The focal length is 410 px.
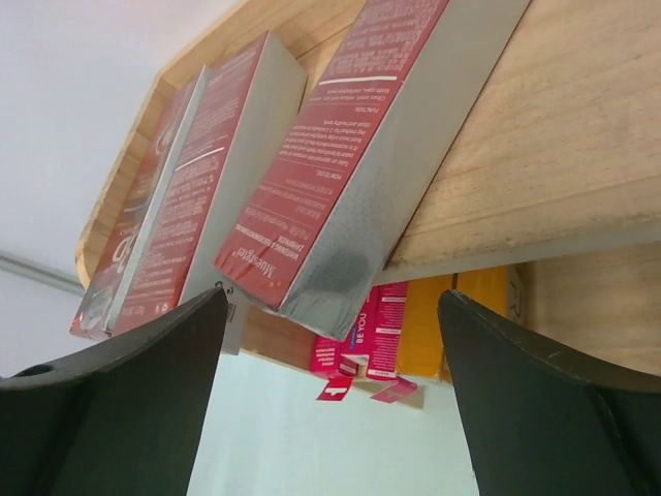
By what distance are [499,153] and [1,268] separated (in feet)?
3.101

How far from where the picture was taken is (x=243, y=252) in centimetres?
16.2

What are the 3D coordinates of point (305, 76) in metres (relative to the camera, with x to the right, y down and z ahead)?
(-0.021, -0.119, 0.276)

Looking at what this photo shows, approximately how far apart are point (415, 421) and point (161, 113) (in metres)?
0.498

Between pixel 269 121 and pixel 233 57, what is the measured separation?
66 mm

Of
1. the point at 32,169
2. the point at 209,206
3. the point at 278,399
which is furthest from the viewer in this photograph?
the point at 278,399

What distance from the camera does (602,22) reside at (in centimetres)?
14.9

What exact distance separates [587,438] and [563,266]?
30.4 centimetres

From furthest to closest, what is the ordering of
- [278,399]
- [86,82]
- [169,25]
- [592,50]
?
[278,399], [86,82], [169,25], [592,50]

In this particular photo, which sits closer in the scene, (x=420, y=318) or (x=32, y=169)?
(x=420, y=318)

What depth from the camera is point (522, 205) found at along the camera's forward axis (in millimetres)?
139

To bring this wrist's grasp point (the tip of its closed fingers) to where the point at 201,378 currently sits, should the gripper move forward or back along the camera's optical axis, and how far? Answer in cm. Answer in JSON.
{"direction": "back", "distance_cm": 2.7}

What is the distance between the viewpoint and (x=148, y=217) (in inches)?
9.20

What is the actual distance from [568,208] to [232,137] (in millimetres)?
163

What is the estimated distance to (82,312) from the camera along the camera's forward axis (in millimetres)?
240

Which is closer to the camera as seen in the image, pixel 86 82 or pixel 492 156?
pixel 492 156

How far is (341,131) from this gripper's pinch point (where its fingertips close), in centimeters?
6.4

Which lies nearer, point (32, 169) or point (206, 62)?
point (206, 62)

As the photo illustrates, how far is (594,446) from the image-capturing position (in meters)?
0.061

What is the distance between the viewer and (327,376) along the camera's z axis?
39.9 centimetres

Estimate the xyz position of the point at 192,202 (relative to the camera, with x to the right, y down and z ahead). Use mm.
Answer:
(-74, -25, 210)

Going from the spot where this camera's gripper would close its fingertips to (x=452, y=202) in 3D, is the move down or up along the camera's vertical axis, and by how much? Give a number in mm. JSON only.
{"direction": "up", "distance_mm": 36}

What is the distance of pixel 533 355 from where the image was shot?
3.33 inches

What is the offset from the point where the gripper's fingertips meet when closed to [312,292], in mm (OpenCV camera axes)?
(-7, -2, -6)

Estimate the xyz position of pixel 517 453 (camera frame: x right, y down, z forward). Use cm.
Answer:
(3.9, 4.4, 8.6)

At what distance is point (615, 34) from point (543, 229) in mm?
79

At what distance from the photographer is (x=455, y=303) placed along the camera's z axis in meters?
0.132
